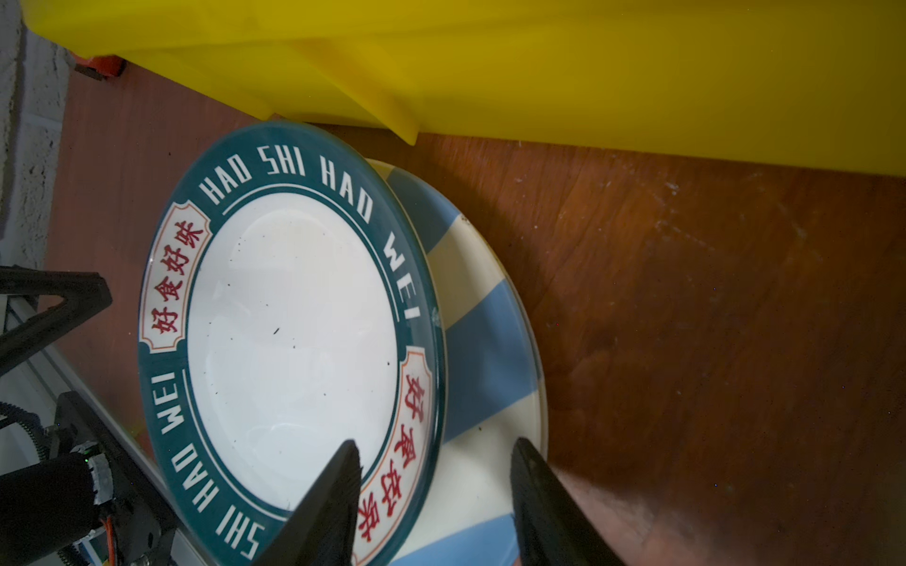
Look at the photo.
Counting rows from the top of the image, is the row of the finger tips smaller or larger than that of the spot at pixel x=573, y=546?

smaller

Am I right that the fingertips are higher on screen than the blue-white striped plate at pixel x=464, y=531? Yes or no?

yes

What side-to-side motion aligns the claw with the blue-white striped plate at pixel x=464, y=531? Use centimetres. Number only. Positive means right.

+1.3

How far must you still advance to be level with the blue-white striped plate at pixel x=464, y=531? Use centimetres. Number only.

0.7

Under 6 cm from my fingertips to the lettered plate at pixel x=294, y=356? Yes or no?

no

